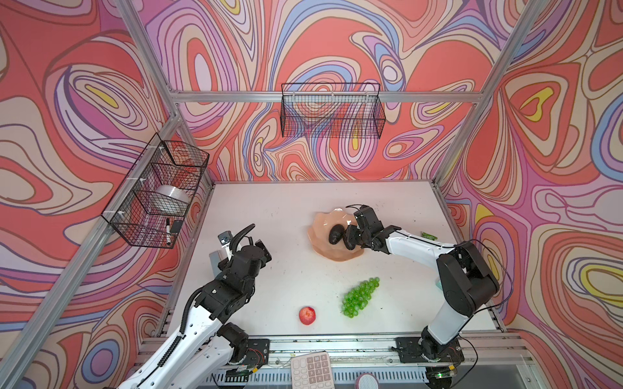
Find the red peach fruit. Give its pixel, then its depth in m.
(307, 315), 0.782 m
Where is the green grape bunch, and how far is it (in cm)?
(354, 301), 81.3 cm
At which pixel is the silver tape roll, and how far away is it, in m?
(170, 191), 0.755 m
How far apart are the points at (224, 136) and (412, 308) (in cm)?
103.5
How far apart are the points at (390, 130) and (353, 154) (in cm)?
20.2
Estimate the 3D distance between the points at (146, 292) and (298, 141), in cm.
82.3
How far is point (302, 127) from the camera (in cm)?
104.7
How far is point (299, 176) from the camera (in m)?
1.253
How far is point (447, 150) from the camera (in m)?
1.147
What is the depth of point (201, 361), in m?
0.563
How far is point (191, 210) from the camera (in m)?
1.101
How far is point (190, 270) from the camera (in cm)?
93.3
